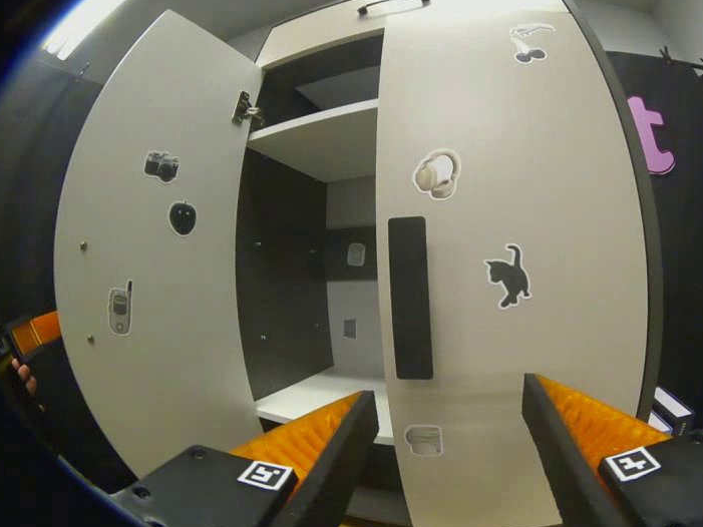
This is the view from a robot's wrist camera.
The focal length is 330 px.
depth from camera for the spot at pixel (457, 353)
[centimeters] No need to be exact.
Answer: approx. 27 cm
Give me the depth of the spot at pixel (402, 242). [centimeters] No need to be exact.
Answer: approx. 26 cm
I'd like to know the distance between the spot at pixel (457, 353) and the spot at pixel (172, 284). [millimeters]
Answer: approx. 326 mm
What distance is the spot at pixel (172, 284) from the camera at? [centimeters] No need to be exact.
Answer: approx. 34 cm
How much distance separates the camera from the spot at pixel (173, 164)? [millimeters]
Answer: approx. 333 mm
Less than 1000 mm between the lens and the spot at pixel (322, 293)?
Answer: yes
